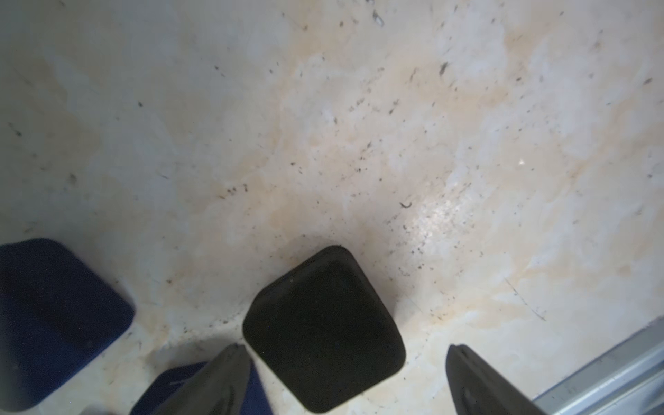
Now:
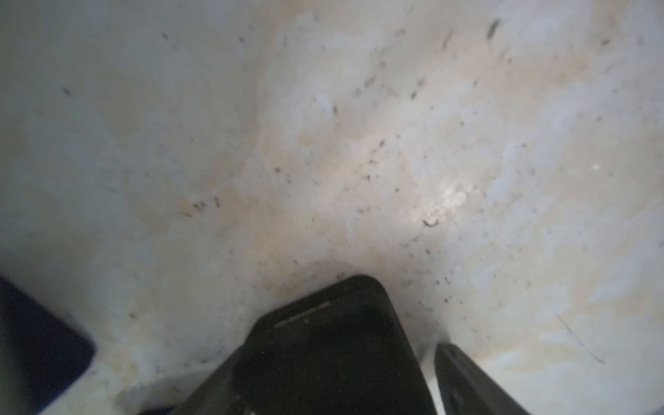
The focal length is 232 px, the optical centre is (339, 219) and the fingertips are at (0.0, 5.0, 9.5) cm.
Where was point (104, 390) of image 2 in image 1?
[137, 350]
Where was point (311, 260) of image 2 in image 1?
[316, 234]
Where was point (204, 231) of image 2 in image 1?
[233, 210]
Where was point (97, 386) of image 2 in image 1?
[132, 346]
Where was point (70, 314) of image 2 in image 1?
[117, 280]
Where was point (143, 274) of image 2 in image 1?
[182, 245]
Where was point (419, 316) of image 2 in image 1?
[399, 280]
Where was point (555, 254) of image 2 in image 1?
[499, 229]
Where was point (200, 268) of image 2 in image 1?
[228, 240]
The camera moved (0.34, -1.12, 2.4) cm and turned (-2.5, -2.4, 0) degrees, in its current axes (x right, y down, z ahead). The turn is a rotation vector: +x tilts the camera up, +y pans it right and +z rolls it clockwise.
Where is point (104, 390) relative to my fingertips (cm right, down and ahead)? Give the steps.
Same point in image 1: (137, 350)
Lens distortion: small
Without the rotation = (137, 350) rotated by (2.5, 2.4, 0) degrees = (158, 333)
Shift in y = 333 - 390 = -57 px
Pixels from centre = 333 - 219 = 114 px
Depth = (focal length * move down - pixels from centre * move ahead) / shift = (232 * (-1.12) - 114 * 2.4) / (-57) = (-259.84 - 273.6) / (-57) = -533.44 / (-57) = 9.4 cm
Right of the camera: about -9.6 cm
Down from the camera: about 6.4 cm
From the fingertips = (right, down, depth) - fingertips = (-9.6, 6.4, 9.4) - (0.0, 5.0, 9.5) = (-9.6, 1.4, -0.1) cm
Between the fingers? no
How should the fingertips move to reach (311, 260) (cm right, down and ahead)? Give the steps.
Same point in image 1: (316, 234)
Lens distortion: small
Without the rotation = (316, 234) rotated by (2.5, 2.4, 0) degrees = (326, 224)
Shift in y = 224 - 260 = -36 px
Pixels from centre = 224 - 219 = 5 px
Depth = (focal length * move down - pixels from centre * move ahead) / shift = (232 * (-1.12) - 5 * 2.4) / (-36) = (-259.84 - 12) / (-36) = -271.84 / (-36) = 7.6 cm
Right of the camera = (x - centre x) * depth / focal length = (311 - 339) * 7.6 / 232 = -0.9 cm
Down from the camera = (y - centre y) * depth / focal length = (260 - 219) * 7.6 / 232 = 1.3 cm
From the fingertips = (right, down, depth) - fingertips = (-0.9, 1.3, 7.6) - (0.0, 5.0, 9.5) = (-0.9, -3.7, -1.9) cm
Between the fingers? no
